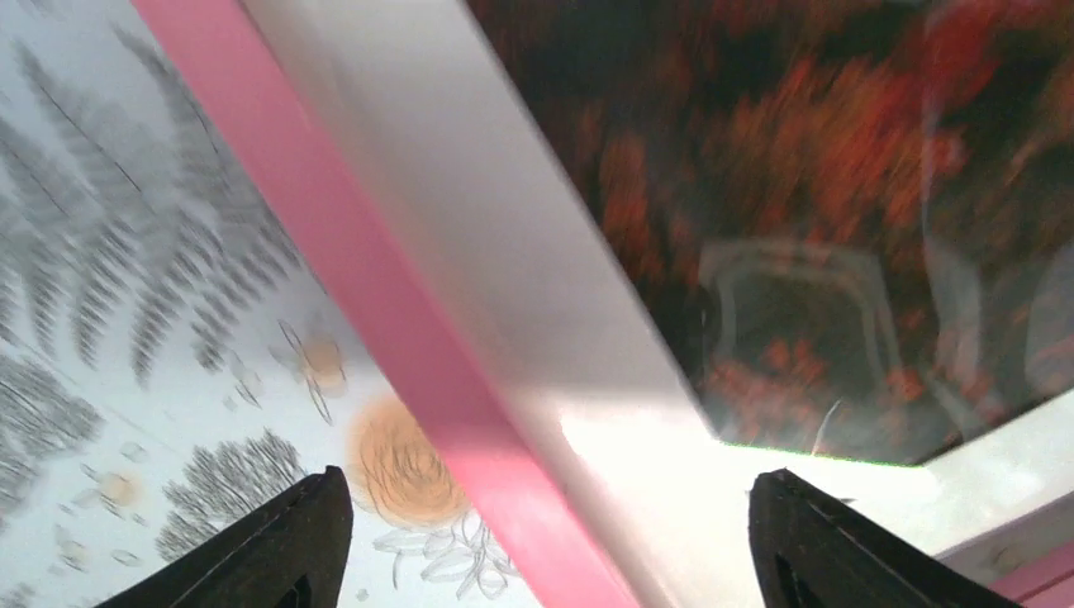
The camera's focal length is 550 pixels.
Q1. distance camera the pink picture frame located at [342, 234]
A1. Roughly 5.2 in.

